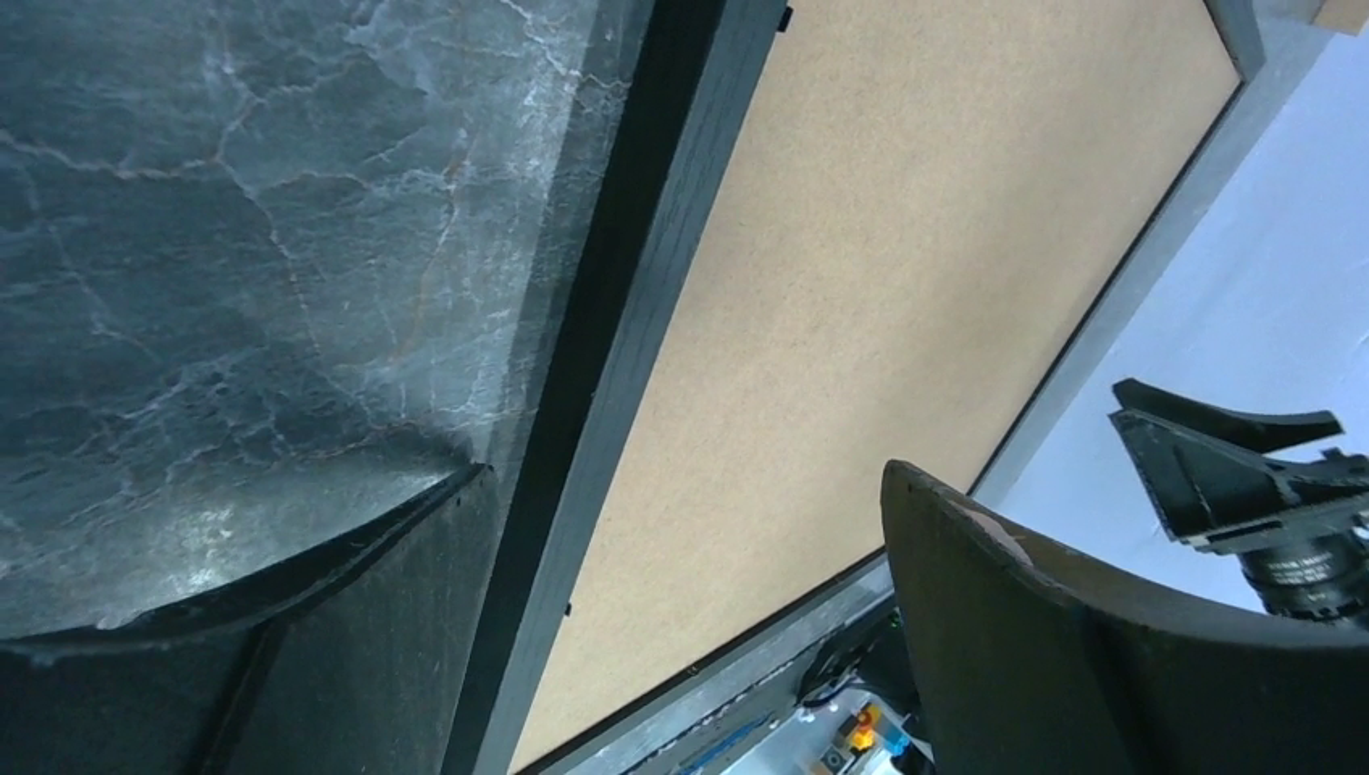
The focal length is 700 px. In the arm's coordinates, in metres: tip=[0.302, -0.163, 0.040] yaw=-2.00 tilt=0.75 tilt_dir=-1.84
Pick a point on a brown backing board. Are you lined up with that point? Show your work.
Brown backing board: pixel (972, 133)
Spot straight below the gripper: (622, 421)
Error right in the picture ≈ 0.140 m
Error up in the picture ≈ 0.024 m
Picture right, in the arm's axes = (cos(yaw), sin(yaw)) = (cos(-2.00), sin(-2.00)) = (-0.416, -0.909)
Picture up, in the arm's axes = (-sin(yaw), cos(yaw)) = (0.909, -0.416)
Move = error right × picture right + error up × picture up = 0.140 × (-0.416, -0.909) + 0.024 × (0.909, -0.416) = (-0.036, -0.137) m
New position = tip + move = (0.302, -0.163) + (-0.036, -0.137) = (0.266, -0.300) m
Distance to move = √((-0.036)² + (-0.137)²) = 0.142 m
Lined up (within 0.02 m)? 0.142 ≥ 0.02, so no
